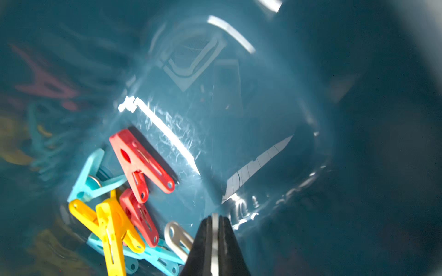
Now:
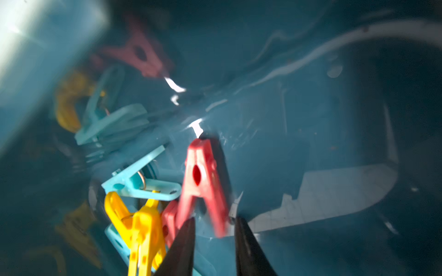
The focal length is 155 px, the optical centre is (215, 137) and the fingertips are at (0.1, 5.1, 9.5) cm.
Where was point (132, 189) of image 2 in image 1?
[90, 191]
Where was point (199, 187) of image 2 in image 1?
[132, 163]
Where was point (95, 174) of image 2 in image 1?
[59, 196]
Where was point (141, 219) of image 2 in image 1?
[102, 208]
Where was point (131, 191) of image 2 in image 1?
[90, 194]
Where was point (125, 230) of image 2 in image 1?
[98, 228]
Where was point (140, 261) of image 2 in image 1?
[110, 239]
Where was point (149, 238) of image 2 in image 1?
[111, 219]
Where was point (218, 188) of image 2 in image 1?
[147, 159]
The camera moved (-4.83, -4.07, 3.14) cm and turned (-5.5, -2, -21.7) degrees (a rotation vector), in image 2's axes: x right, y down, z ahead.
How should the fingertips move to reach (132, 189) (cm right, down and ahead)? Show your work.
Same point in image 1: (90, 191)
Lens distortion: small
Without the rotation = (90, 191) rotated by (5.5, 2, 21.7) degrees = (92, 128)
Shift in y = 128 - 189 = -61 px
Pixels from centre = 128 - 137 = -9 px
Depth = (focal length * move down - pixels from centre * move ahead) / shift = (155 * (-4.07) - (-9) * 3.14) / (-61) = (-630.85 - (-28.26)) / (-61) = -602.59 / (-61) = 9.9 cm
Right of the camera ≈ -5.3 cm
Down from the camera ≈ 3.1 cm
From the fingertips = (right, down, depth) - fingertips = (-5.3, 3.1, 9.9) - (0.1, 5.1, 9.5) = (-5.4, -2.0, 0.4) cm
Between the fingers? no
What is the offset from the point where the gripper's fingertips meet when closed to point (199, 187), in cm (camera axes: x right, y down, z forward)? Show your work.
Same point in image 1: (132, 163)
Lens distortion: small
Without the rotation = (132, 163) rotated by (5.5, 2, 21.7) degrees = (138, 117)
Shift in y = 117 - 187 = -70 px
Pixels from centre = 117 - 137 = -20 px
Depth = (focal length * move down - pixels from centre * move ahead) / shift = (155 * (-4.07) - (-20) * 3.14) / (-70) = (-630.85 - (-62.8)) / (-70) = -568.05 / (-70) = 8.1 cm
Right of the camera ≈ -0.8 cm
Down from the camera ≈ 2.4 cm
From the fingertips = (right, down, depth) - fingertips = (-0.8, 2.4, 8.1) - (0.1, 5.1, 9.5) = (-0.9, -2.7, -1.4) cm
Between the fingers? no
